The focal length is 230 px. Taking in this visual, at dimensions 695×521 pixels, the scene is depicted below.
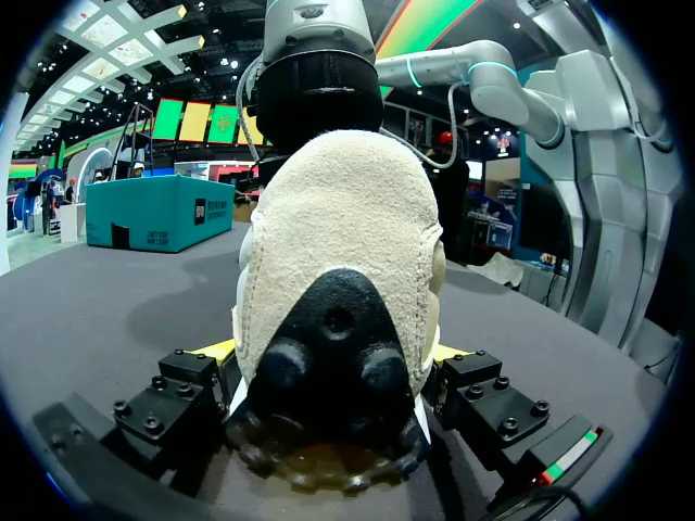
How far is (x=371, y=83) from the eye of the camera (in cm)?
9.7

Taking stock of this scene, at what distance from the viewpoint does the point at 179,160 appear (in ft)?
14.097

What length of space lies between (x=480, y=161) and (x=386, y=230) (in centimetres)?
601.4

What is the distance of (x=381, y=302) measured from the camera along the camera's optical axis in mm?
58

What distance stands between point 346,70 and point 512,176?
5.491 meters

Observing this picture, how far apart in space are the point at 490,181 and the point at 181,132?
756.9 centimetres

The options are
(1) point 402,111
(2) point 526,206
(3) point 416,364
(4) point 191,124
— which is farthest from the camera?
(4) point 191,124

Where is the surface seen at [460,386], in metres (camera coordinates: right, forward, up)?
(0.040, 0.061, -0.043)

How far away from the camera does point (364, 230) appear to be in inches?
2.46

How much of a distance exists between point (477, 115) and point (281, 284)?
6463mm

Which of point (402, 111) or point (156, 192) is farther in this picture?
point (402, 111)

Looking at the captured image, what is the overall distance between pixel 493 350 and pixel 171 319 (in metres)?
0.277

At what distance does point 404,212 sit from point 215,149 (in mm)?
5928

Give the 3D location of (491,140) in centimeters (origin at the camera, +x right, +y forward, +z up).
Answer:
(364.2, 411.1, 288.8)

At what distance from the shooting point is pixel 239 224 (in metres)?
0.824

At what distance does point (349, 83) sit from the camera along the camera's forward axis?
90mm

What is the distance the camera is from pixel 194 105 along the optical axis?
397.0 cm

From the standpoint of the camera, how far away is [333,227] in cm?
6.2

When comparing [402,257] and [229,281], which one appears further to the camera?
[229,281]

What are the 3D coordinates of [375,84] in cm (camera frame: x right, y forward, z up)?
(1.9, 10.0, 9.8)

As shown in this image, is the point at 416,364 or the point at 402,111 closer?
the point at 416,364

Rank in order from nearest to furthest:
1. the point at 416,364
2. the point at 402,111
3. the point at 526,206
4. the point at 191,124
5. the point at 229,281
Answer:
1. the point at 416,364
2. the point at 229,281
3. the point at 526,206
4. the point at 402,111
5. the point at 191,124

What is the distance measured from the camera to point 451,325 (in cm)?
20.4
